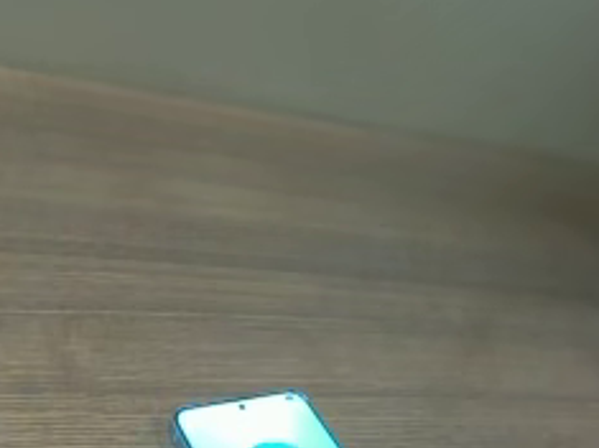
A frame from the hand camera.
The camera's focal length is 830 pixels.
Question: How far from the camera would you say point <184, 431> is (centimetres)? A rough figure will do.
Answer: Depth: 34 cm.

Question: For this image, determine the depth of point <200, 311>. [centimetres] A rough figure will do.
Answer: It's roughly 43 cm from the lens.

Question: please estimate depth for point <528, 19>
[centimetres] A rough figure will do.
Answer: 75 cm or so.

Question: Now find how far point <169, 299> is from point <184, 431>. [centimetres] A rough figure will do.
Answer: I'd say 10 cm.

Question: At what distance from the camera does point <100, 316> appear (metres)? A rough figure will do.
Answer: That's 0.39 m.

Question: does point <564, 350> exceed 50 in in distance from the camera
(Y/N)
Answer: N

